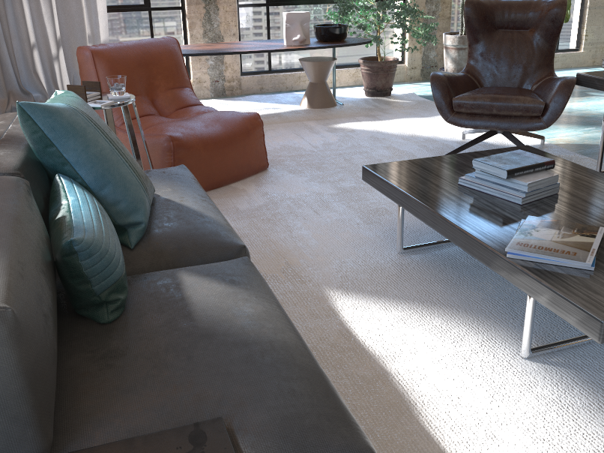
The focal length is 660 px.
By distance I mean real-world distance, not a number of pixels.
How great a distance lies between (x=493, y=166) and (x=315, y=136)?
2.31 metres

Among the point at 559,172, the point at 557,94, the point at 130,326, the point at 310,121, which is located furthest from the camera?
the point at 310,121

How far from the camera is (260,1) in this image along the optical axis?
6174 millimetres

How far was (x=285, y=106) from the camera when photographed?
574 centimetres

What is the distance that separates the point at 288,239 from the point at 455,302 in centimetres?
88

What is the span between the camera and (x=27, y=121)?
1.89 meters

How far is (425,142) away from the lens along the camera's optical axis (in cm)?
454

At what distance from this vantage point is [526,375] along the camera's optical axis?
2.00 m

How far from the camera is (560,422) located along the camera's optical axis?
180 cm

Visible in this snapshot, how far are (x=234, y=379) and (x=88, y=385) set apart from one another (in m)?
0.31

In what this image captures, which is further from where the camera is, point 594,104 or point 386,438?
point 594,104

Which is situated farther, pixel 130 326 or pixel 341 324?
pixel 341 324

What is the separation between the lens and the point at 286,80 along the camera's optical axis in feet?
21.2

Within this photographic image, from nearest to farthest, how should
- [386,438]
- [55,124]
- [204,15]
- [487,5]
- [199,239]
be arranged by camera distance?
[386,438] → [55,124] → [199,239] → [487,5] → [204,15]

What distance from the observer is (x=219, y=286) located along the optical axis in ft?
5.81

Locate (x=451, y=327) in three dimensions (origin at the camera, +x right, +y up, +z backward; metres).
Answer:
(0.51, -0.34, -2.26)

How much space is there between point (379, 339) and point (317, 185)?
163 cm

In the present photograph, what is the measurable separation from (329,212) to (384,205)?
11.6 inches

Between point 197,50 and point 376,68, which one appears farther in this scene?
point 376,68

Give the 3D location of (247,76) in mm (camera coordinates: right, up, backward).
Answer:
(-519, 1436, -6326)

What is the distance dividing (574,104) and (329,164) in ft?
8.97

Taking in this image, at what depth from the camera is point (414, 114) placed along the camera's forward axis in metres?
5.35

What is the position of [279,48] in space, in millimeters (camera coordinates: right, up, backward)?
(-176, 1423, -5286)
